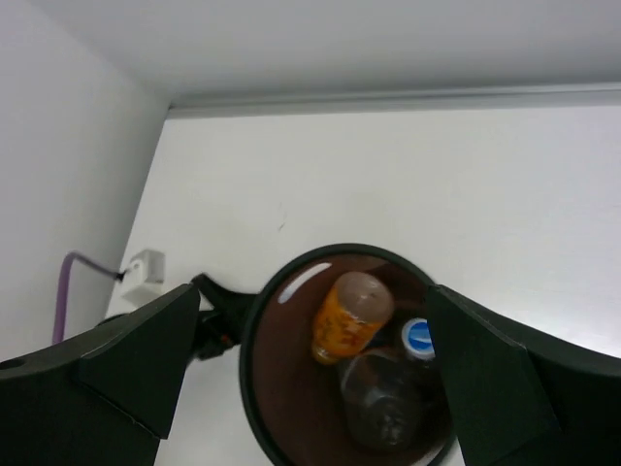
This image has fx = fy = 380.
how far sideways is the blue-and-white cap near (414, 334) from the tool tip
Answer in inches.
Best guess: 3 in to the right.
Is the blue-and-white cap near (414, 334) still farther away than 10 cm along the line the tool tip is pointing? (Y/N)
N
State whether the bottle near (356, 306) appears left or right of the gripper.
Right, that's it.
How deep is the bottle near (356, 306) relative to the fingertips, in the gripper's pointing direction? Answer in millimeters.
That'd be 111 mm.
